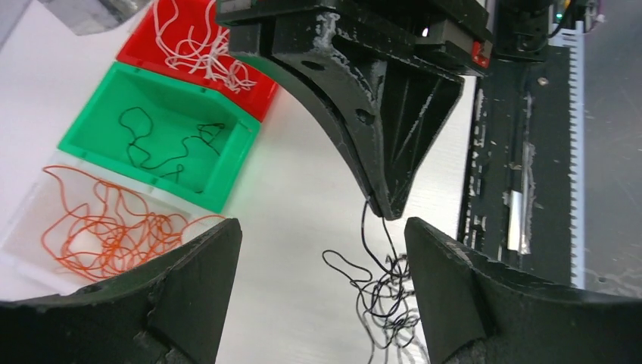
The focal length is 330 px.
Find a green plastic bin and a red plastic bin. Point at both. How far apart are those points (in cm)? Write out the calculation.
Green plastic bin: pixel (159, 129), depth ≈ 43.5 cm
Red plastic bin: pixel (141, 53), depth ≈ 39.7 cm
Gap across the image ≈ 8.7 cm
Depth gap = 43.5 - 39.7 = 3.8 cm
Straight-line distance = √(gap across the image² + depth gap²) = √(8.7² + 3.8²) = 9.5 cm
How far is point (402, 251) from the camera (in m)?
0.369
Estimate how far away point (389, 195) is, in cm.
16.6
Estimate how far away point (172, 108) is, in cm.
42.0
